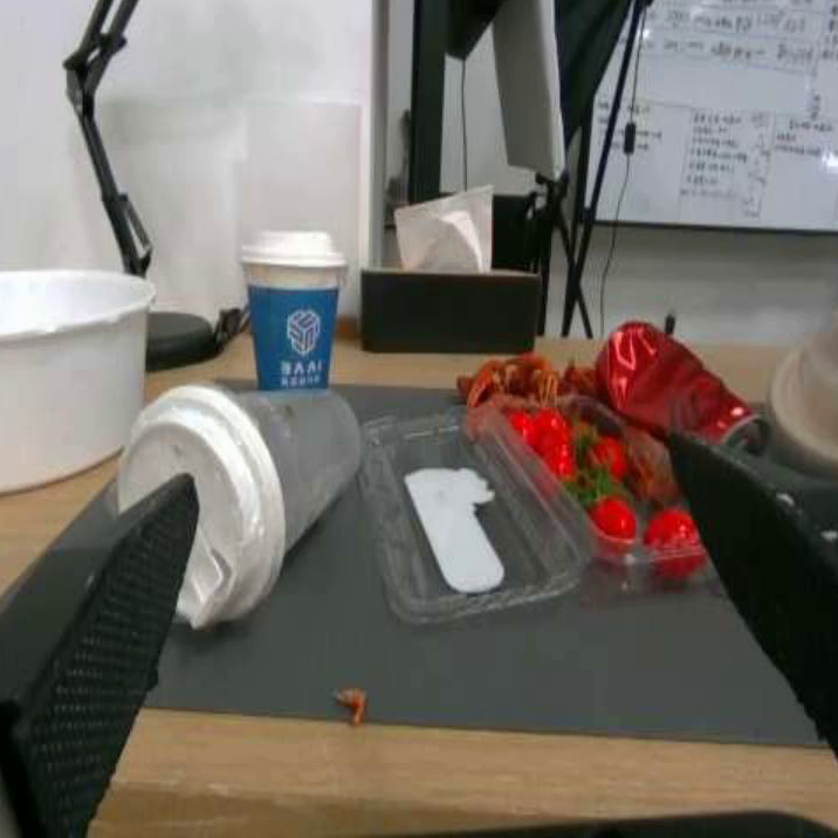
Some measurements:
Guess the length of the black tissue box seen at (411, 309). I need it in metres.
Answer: Around 0.225 m long.
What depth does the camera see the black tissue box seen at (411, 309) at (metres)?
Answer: Around 0.715 m.
